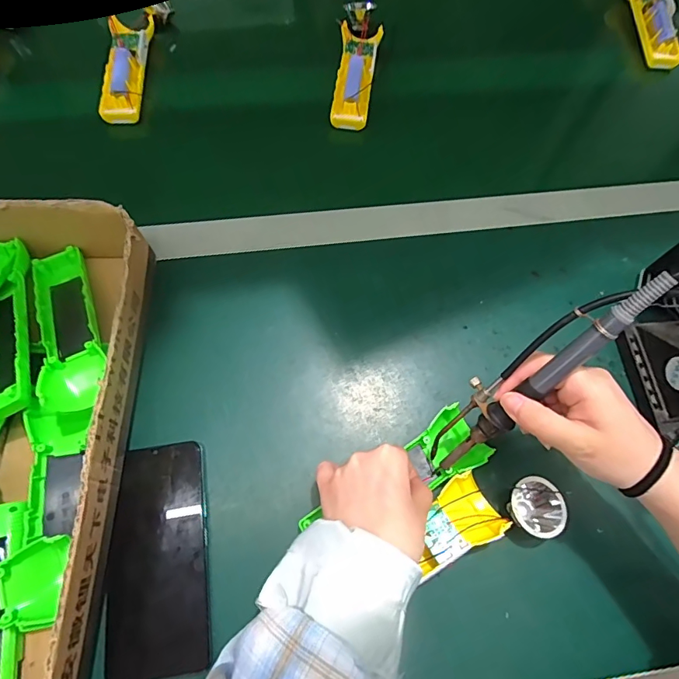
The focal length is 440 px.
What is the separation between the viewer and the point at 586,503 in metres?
0.370

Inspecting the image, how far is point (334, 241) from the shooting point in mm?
454

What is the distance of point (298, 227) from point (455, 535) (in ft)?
1.050

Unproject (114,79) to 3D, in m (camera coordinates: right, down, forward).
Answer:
(-0.260, -0.300, 0.512)

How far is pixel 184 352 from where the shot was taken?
0.414 m

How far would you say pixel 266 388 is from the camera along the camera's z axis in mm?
405

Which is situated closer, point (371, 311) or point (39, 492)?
point (39, 492)

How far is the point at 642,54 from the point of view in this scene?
61.4 centimetres

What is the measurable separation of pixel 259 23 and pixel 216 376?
63.7 centimetres

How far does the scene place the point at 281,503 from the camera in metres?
0.362

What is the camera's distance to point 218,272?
17.46 inches

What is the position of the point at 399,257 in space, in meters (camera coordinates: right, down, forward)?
(0.061, -0.083, 0.450)

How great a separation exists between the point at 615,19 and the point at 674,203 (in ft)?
1.223

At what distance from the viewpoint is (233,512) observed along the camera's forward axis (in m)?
0.359

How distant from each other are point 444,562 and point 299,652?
0.432ft

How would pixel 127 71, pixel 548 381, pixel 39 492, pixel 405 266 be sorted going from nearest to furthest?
1. pixel 548 381
2. pixel 39 492
3. pixel 405 266
4. pixel 127 71

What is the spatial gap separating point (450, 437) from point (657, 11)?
65.6 centimetres

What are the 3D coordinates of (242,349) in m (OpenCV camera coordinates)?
(-0.092, 0.009, 0.420)

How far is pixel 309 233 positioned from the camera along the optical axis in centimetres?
45.6

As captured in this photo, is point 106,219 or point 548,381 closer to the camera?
point 548,381

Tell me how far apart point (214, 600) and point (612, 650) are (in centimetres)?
30.4

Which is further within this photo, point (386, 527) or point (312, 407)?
point (312, 407)

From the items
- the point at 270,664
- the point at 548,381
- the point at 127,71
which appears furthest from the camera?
the point at 127,71
